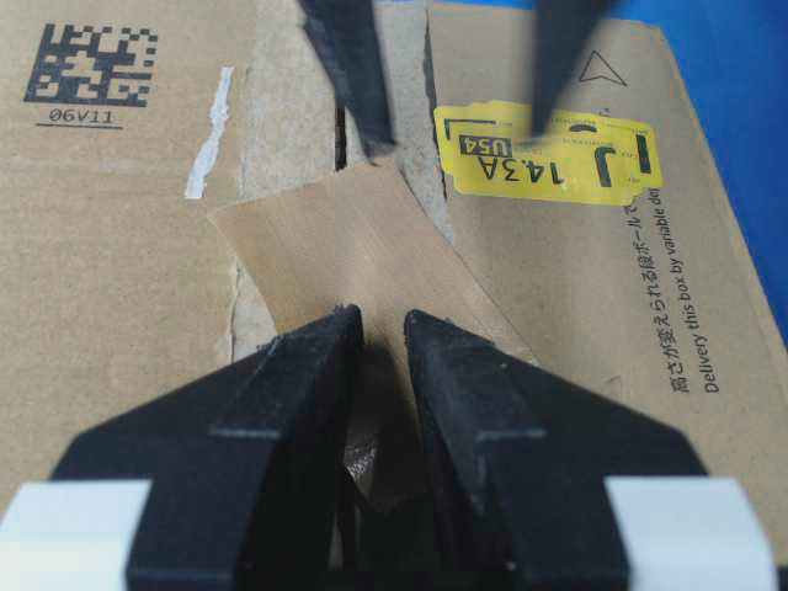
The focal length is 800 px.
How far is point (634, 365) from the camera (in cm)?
17.8
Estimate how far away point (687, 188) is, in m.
0.211
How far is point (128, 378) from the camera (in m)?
0.161
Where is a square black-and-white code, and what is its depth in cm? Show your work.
Location: (92, 62)
Edge pixels: (34, 61), (154, 67)
Apparent size = sqrt((154 - 34)**2 + (67 - 61)**2) = 120 px
Actual size ~ 3.1 cm
Distance = focal length * actual size / apparent size = 800 * 3.1 / 120 = 20.7 cm
